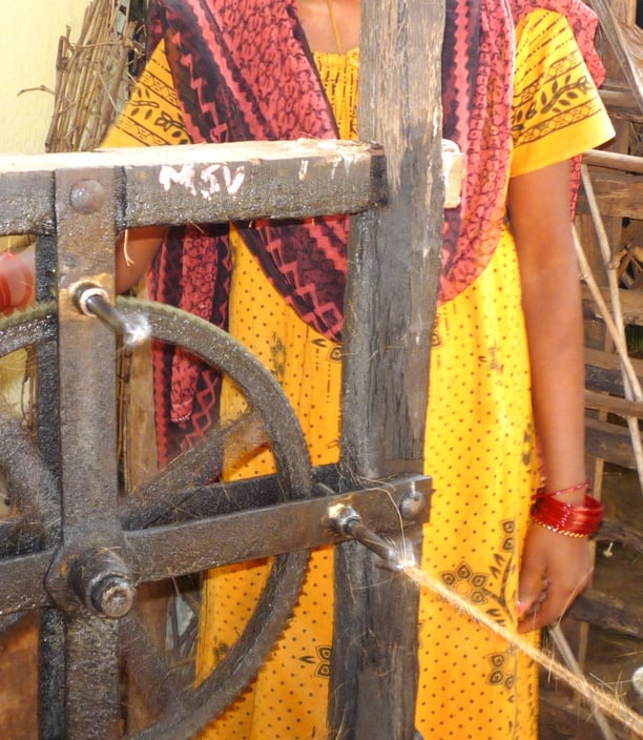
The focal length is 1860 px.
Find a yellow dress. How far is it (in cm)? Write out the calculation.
Position in the image: (453, 436)
Opposite edges: (322, 736), (532, 16)
Size in the image = √((532 − 322)² + (736 − 16)²) = 750 px
Real size ≈ 71.6 cm
Depth = focal length × real size / size in the image = 1860 × 71.6 / 750 = 177.6 cm
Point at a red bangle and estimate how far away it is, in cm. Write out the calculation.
Position in the image: (567, 515)
Opposite edges: (531, 511), (601, 520)
Size in the image = √((601 − 531)² + (520 − 511)²) = 71 px
Real size ≈ 6.8 cm
Depth = focal length × real size / size in the image = 1860 × 6.8 / 71 = 178.1 cm
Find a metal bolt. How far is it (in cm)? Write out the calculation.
Position in the image: (112, 596)
Opposite edges: (90, 596), (133, 596)
Size in the image = 133 − 90 = 43 px
Real size ≈ 3.1 cm
Depth = focal length × real size / size in the image = 1860 × 3.1 / 43 = 134.1 cm
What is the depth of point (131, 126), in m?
1.745
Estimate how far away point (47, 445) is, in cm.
138.5
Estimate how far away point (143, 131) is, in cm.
174.4
